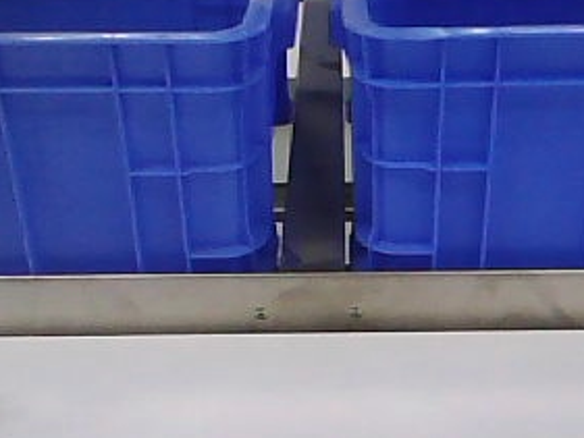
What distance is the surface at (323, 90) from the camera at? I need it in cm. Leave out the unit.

89.9

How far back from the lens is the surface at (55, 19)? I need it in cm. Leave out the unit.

85.4

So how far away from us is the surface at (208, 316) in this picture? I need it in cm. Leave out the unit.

61.5

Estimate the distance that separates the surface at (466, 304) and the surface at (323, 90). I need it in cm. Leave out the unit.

34.6

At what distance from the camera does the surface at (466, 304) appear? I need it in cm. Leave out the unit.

60.3

